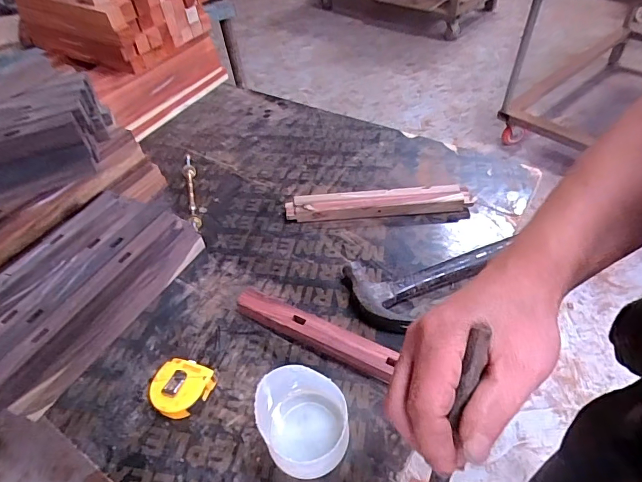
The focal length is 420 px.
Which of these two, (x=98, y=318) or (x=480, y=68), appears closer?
(x=98, y=318)

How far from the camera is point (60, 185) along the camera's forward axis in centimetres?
59.9

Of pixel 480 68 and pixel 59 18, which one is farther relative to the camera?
pixel 480 68

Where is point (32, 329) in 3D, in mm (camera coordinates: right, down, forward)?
(-349, 107, 506)

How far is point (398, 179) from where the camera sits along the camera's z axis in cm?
78.2

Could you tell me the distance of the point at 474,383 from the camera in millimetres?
227

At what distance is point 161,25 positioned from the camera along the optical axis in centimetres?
80.2

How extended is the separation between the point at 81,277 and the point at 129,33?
18.02 inches

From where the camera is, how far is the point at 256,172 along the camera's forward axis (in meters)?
0.820

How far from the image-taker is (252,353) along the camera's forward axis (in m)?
0.566

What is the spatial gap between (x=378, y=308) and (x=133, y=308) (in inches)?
13.84

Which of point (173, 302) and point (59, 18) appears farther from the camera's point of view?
point (59, 18)

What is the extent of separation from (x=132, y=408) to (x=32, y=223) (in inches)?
12.20

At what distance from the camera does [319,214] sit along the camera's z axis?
712 mm

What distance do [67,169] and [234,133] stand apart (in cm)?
38.6

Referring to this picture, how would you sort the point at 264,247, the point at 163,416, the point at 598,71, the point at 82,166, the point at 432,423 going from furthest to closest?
the point at 598,71, the point at 264,247, the point at 82,166, the point at 163,416, the point at 432,423

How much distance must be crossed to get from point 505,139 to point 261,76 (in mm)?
1347

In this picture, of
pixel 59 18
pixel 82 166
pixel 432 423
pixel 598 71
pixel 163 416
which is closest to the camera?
pixel 432 423

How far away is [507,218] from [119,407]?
63.5 centimetres

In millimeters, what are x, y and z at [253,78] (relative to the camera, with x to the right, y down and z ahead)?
(-379, -908, 2343)

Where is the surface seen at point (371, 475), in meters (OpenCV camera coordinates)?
(0.056, 0.256, 0.458)

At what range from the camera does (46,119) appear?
0.551 metres

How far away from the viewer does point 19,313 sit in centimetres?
52.0
